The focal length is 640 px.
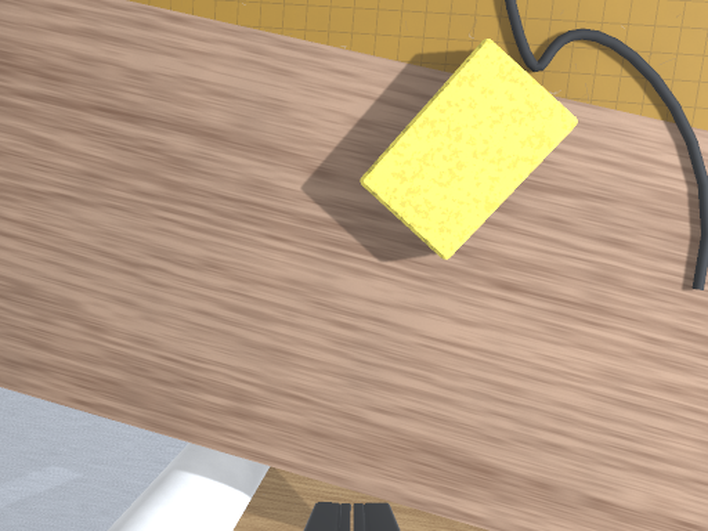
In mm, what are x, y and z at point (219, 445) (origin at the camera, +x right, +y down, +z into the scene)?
(-84, 112, 397)

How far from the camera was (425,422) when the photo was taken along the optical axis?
1.235ft

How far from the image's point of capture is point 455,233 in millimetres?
330

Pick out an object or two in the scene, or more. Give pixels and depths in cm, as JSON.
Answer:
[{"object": "sponge", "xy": [468, 150], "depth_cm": 32.3}]

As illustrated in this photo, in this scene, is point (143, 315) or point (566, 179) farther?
point (143, 315)

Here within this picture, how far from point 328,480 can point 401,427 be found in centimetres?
5.7

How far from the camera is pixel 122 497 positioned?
1288 millimetres

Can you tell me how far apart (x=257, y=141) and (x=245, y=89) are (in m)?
0.030

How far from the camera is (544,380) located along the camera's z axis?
1.192 ft

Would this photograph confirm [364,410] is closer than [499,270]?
No

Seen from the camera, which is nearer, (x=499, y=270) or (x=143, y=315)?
(x=499, y=270)

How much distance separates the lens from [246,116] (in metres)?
0.364

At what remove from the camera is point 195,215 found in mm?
377

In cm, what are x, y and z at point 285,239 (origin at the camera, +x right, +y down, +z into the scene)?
(-4.0, -1.5, 37.2)

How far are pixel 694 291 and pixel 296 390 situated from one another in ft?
0.758

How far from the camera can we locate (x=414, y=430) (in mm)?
378

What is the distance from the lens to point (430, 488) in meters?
0.382

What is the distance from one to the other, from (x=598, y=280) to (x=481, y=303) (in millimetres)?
64
